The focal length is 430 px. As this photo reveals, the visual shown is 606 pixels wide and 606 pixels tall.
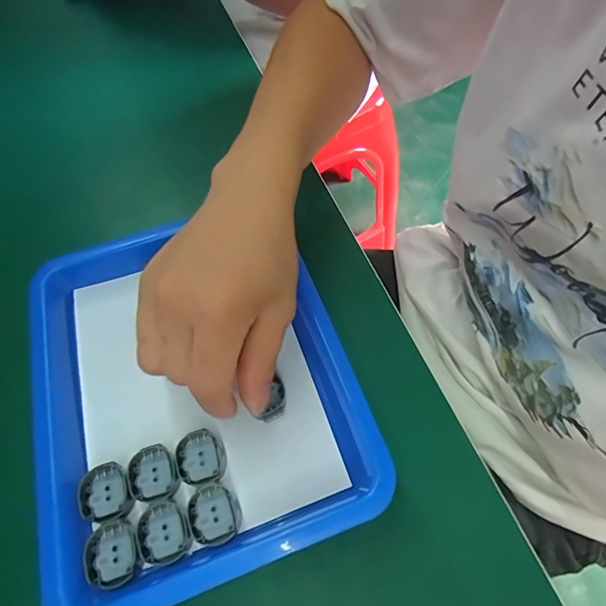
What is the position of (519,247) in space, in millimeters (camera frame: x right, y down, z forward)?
(143, -37, 285)

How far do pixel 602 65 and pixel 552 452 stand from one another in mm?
226

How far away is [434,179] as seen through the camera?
128.7 cm

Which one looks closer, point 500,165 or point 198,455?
point 198,455

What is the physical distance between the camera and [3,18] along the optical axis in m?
0.665

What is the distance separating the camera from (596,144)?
20.2 cm

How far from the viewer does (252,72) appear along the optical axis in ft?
2.660

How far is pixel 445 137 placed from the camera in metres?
1.335

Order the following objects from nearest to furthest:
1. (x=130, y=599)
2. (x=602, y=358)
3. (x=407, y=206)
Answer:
(x=130, y=599) → (x=602, y=358) → (x=407, y=206)

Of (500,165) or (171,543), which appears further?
(500,165)

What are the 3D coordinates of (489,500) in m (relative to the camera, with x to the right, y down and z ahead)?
(0.108, 0.113, 0.253)

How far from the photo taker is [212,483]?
237mm

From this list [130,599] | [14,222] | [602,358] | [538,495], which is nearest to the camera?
[130,599]

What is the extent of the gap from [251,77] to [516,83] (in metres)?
0.690

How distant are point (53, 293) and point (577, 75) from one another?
336 millimetres

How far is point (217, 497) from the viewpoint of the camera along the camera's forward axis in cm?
23.4

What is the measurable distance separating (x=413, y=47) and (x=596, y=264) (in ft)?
0.615

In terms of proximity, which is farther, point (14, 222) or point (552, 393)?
point (14, 222)

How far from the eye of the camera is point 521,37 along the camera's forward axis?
0.237 metres

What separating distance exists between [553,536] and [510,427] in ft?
0.270

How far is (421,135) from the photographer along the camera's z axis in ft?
4.260

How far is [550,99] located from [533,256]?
93 mm

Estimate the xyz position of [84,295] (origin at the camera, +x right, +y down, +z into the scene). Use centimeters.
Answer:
(-15.4, -0.6, 30.5)
